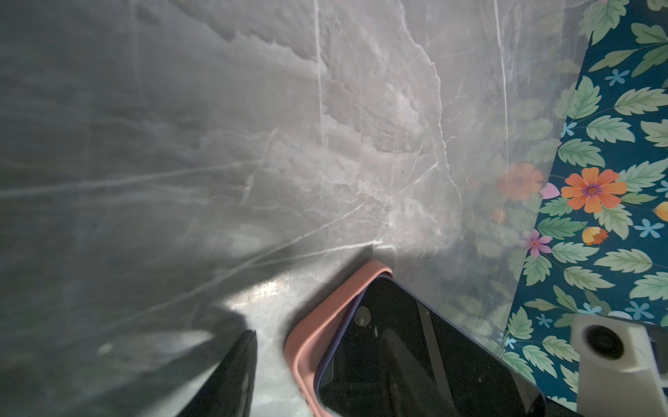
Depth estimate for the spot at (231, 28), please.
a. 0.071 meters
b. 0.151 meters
a

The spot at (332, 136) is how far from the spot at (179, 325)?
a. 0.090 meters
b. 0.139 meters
a

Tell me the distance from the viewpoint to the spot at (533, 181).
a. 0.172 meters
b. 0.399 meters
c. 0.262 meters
b

